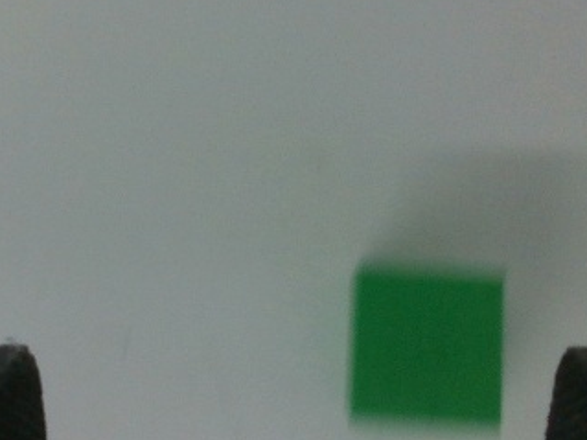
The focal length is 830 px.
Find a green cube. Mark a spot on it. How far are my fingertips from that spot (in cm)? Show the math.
Where the fingertips would meet: at (293, 413), depth ≈ 11.9 cm
Green cube: at (427, 345), depth ≈ 27.6 cm
Forward = object depth - fingertip depth = 27.6 - 11.9 = 15.7 cm
Right of the fingertips ≈ 5.3 cm
Down from the fingertips ≈ 1.9 cm
Distance = √(forward² + right² + down²) = √(15.7² + 5.3² + 1.9²) = 16.7 cm
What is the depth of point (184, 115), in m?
0.35
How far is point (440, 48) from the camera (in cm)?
34.5
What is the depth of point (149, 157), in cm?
34.4
